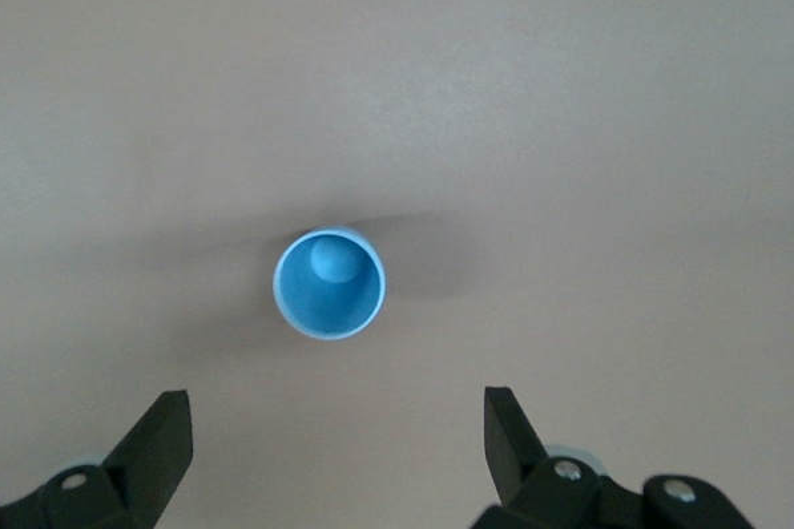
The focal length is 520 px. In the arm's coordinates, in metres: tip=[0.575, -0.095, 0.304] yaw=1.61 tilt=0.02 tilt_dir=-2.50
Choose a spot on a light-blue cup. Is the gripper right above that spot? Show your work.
Light-blue cup: pixel (329, 275)
Spot straight below the gripper: (361, 247)
Offset right in the image ~ -0.030 m
Offset up in the image ~ -0.026 m
Image right, in the arm's axes = (cos(yaw), sin(yaw)) = (cos(1.61), sin(1.61)) = (-0.039, 0.999)
Image up, in the arm's axes = (-sin(yaw), cos(yaw)) = (-0.999, -0.039)
Move = offset right * image right + offset up * image up = -0.030 * (-0.039, 0.999) + (-0.026) * (-0.999, -0.039) = (0.027, -0.029) m
Goal = tip + move = (0.575, -0.095) + (0.027, -0.029) = (0.602, -0.124) m
Length of the move = sqrt(0.027**2 + (-0.029)**2) = 0.040 m
Lined up (within 0.02 m)? 0.040 >= 0.02, so no
